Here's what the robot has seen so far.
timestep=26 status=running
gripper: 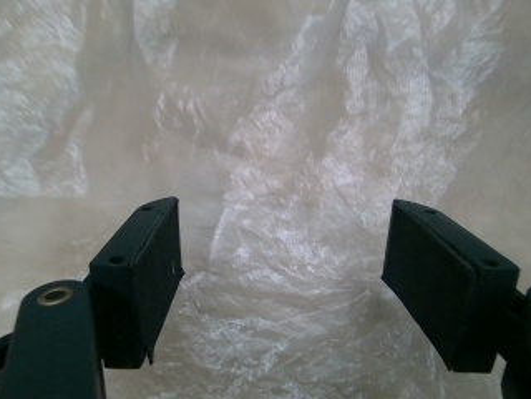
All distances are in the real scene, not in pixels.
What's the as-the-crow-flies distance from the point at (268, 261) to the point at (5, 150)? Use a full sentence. A straight line from the point at (268, 261) to the point at (5, 150) would be 11.5 cm long.
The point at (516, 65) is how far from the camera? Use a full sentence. The z-distance from the camera to the point at (516, 65) is 17.4 cm.
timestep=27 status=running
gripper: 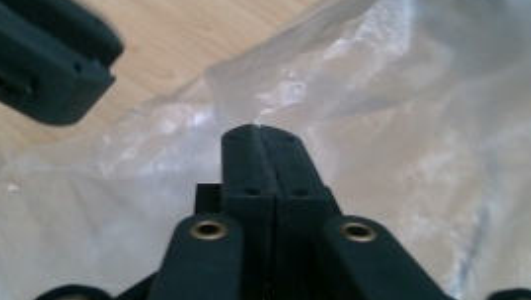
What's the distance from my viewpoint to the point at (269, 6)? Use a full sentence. From where the picture was taken, the point at (269, 6) is about 39.6 cm away.
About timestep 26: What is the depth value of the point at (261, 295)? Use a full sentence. The camera sees the point at (261, 295) at a depth of 11.8 cm.
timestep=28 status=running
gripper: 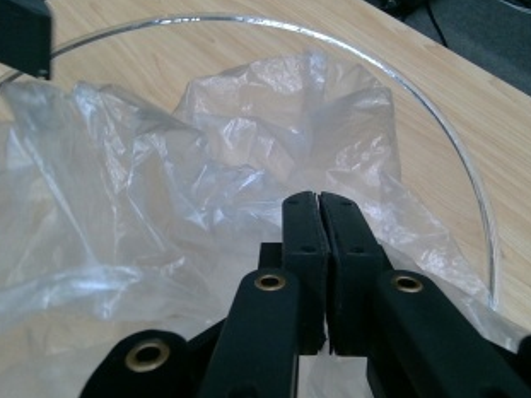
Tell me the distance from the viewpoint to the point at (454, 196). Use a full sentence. From the lens, the point at (454, 196) is about 28.7 cm away.
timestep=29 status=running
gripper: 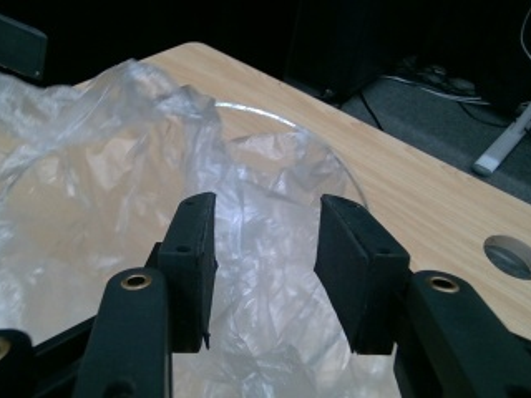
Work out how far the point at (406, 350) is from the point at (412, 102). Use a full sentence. The direct distance between the point at (406, 350) and the point at (412, 102) works out to 191.4 cm.
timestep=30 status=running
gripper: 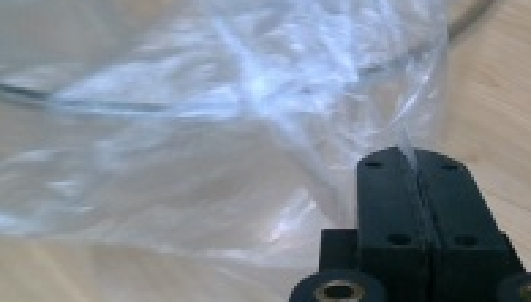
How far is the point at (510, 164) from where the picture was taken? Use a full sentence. The camera sees the point at (510, 164) at a depth of 29.5 cm.
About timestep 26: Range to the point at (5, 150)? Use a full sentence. The scene depth at the point at (5, 150) is 14.0 cm.
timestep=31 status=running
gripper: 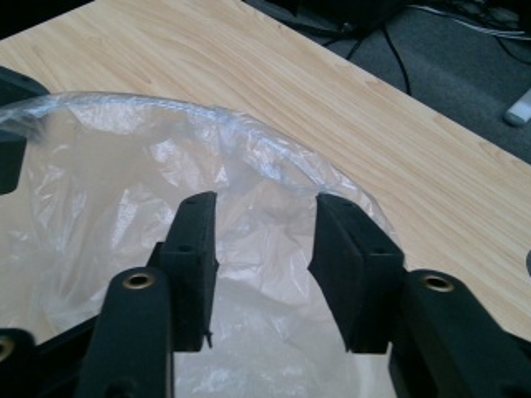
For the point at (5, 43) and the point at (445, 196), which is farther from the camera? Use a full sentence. Of the pair the point at (5, 43) and the point at (445, 196), the one farther out is the point at (5, 43).
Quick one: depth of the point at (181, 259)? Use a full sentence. The point at (181, 259) appears at a camera distance of 7.1 cm.
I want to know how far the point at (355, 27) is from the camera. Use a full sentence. The photo places the point at (355, 27) at a depth of 147.1 cm.
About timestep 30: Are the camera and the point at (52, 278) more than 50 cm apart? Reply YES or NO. NO.
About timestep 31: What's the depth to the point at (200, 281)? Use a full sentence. The estimated depth of the point at (200, 281) from the camera is 7.2 cm.
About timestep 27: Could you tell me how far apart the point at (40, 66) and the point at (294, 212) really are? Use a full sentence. The distance of the point at (40, 66) from the point at (294, 212) is about 7.7 cm.
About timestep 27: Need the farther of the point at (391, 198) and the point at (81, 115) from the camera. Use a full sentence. Comparing the point at (391, 198) with the point at (81, 115), the object at greater depth is the point at (391, 198).
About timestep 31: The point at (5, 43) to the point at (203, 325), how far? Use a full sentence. The point at (5, 43) and the point at (203, 325) sit about 45.7 cm from each other.
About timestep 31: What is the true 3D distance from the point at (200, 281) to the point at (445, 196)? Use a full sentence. The distance of the point at (200, 281) from the point at (445, 196) is about 28.6 cm.
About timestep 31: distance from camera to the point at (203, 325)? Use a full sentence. Relative to the camera, the point at (203, 325) sits at a depth of 7.6 cm.
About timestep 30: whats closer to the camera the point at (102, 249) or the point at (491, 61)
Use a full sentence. Of the two, the point at (102, 249) and the point at (491, 61), the one nearest the camera is the point at (102, 249).
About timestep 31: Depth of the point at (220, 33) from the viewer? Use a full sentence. In camera coordinates, the point at (220, 33) has a depth of 41.2 cm.
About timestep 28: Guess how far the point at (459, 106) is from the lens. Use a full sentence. The point at (459, 106) lies at roughly 33.8 cm from the camera.
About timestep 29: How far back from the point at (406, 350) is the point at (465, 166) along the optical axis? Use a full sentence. From the camera, the point at (465, 166) is more distant than the point at (406, 350) by 141.4 cm.
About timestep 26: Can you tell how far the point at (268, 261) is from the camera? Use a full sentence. The point at (268, 261) appears at a camera distance of 12.1 cm.
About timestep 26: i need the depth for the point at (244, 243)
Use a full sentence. The camera's distance to the point at (244, 243) comes out to 12.2 cm.
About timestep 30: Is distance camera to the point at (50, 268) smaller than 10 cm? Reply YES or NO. NO.
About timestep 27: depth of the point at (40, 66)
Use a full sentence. Along the camera's viewing axis, the point at (40, 66) is 10.6 cm out.
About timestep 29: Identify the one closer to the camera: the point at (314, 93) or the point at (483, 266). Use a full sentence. Of the point at (314, 93) and the point at (483, 266), the camera is closer to the point at (483, 266).
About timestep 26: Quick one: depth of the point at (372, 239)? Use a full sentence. The point at (372, 239) lies at roughly 12.9 cm from the camera.
